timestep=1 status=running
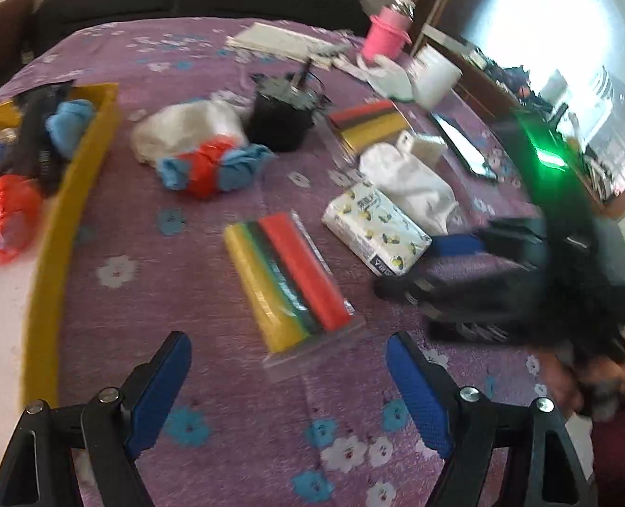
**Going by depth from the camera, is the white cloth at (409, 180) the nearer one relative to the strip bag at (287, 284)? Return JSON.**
{"value": false}

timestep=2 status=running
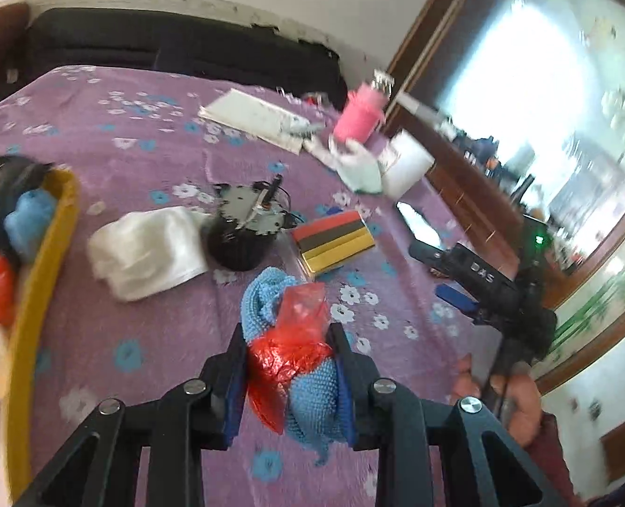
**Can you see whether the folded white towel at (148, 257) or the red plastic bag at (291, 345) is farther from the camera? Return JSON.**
{"value": "folded white towel"}

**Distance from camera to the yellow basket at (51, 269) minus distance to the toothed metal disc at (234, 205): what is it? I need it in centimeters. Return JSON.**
{"value_cm": -8.9}

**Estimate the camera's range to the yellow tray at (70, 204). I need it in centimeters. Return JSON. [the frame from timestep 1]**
{"value_cm": 12.9}

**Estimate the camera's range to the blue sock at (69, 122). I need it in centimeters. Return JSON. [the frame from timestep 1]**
{"value_cm": 14.5}

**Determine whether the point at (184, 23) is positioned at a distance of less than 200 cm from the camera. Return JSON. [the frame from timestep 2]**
{"value": true}

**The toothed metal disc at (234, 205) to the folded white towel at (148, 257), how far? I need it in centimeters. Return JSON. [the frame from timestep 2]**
{"value_cm": 8.2}

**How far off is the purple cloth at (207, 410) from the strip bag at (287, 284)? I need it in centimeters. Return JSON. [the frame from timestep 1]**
{"value_cm": 8.2}

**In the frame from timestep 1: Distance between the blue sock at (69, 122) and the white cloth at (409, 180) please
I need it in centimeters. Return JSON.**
{"value_cm": 29.6}

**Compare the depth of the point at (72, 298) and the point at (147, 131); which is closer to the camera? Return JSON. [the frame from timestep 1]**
{"value": "point at (72, 298)"}

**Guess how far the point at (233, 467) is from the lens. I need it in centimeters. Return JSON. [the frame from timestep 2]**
{"value_cm": 14.0}

